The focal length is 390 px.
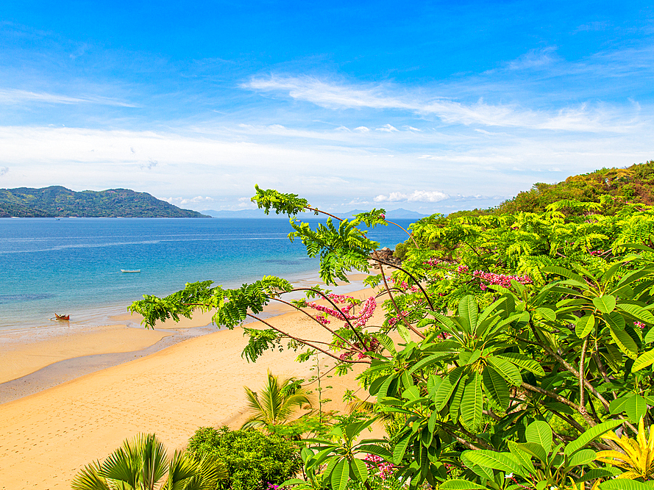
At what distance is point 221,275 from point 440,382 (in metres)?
37.2

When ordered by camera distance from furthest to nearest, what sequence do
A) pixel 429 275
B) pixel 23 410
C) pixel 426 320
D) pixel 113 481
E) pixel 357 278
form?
pixel 357 278
pixel 23 410
pixel 113 481
pixel 429 275
pixel 426 320

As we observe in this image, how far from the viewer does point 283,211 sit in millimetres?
3707

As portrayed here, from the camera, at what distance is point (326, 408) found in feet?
31.4

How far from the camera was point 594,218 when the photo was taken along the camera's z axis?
636 centimetres

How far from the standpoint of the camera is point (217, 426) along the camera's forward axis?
9.79 meters

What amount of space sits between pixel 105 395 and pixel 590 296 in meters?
13.7

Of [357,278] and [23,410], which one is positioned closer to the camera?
[23,410]

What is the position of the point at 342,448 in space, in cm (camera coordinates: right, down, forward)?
(8, 106, 202)

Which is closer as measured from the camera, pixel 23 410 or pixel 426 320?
pixel 426 320

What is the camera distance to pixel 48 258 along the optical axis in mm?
47718

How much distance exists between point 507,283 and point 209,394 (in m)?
10.3

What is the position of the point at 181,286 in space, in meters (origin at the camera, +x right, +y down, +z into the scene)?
(-12.14, 3.44, 31.73)

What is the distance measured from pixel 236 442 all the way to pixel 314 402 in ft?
13.5

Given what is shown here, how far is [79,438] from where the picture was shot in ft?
30.4

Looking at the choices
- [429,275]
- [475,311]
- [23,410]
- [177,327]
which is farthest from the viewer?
[177,327]

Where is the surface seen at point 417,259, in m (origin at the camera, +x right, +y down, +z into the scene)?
(1.12, 0.18, 4.87)

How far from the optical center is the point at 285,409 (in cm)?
816

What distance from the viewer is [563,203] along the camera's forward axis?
6.54m

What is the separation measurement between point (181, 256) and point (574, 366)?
5659cm

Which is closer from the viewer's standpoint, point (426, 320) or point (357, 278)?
point (426, 320)

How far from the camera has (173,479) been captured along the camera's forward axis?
184 inches

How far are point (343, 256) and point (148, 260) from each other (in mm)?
51260
